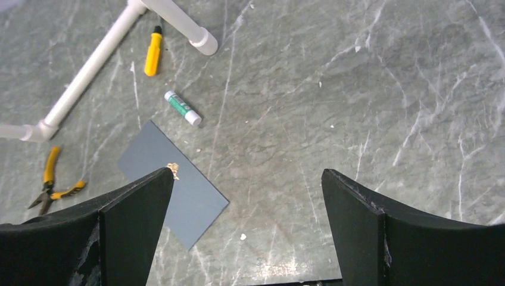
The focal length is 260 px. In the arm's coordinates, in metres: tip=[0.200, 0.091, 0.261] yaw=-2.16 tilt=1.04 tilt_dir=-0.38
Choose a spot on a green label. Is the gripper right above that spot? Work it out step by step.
Green label: at (175, 101)
Where the gripper would land: (311, 176)
Gap right in the picture ≈ -0.226 m
Gap up in the picture ≈ 0.128 m
Picture right, in the arm's axes = (cos(yaw), sin(yaw)) = (cos(-2.16), sin(-2.16)) = (-0.556, -0.831)
Picture up, in the arm's axes = (-sin(yaw), cos(yaw)) = (0.831, -0.556)
Move = gap right × picture right + gap up × picture up = -0.226 × (-0.556, -0.831) + 0.128 × (0.831, -0.556) = (0.232, 0.117) m
Target = tip + move = (0.200, 0.091) + (0.232, 0.117) = (0.432, 0.208) m
Length of the move = √(0.232² + 0.117²) = 0.260 m
Lined up (within 0.02 m)? 0.260 ≥ 0.02, so no
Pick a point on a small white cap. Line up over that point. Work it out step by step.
Small white cap: at (193, 118)
Where the gripper would land: (311, 176)
Gap right in the picture ≈ -0.190 m
Gap up in the picture ≈ 0.095 m
Picture right, in the arm's axes = (cos(yaw), sin(yaw)) = (cos(-2.16), sin(-2.16)) = (-0.556, -0.831)
Picture up, in the arm's axes = (-sin(yaw), cos(yaw)) = (0.831, -0.556)
Move = gap right × picture right + gap up × picture up = -0.190 × (-0.556, -0.831) + 0.095 × (0.831, -0.556) = (0.185, 0.105) m
Target = tip + move = (0.200, 0.091) + (0.185, 0.105) = (0.385, 0.196) m
Length of the move = √(0.185² + 0.105²) = 0.213 m
Lined up before the move (within 0.02 m)? 0.213 ≥ 0.02, so no
